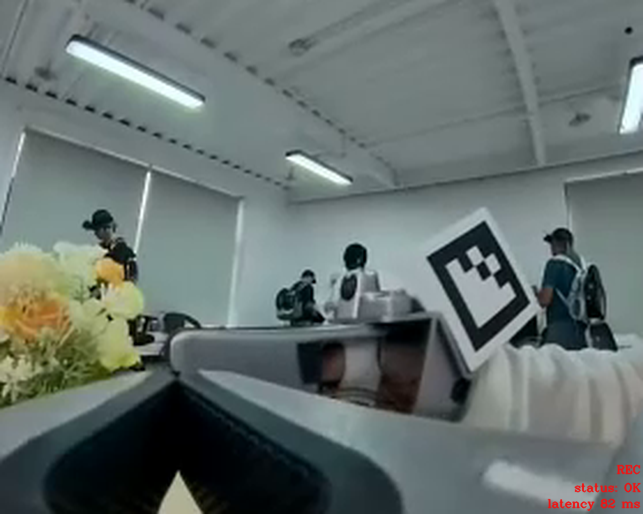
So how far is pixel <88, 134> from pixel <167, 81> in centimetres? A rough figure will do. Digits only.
182
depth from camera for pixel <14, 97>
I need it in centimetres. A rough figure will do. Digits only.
235
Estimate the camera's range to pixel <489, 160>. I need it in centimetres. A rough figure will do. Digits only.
451
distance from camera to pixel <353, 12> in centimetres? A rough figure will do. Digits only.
210
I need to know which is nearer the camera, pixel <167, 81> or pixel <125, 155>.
pixel <167, 81>
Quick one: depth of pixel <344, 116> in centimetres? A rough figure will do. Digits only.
354
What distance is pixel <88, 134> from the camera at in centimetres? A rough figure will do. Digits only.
315
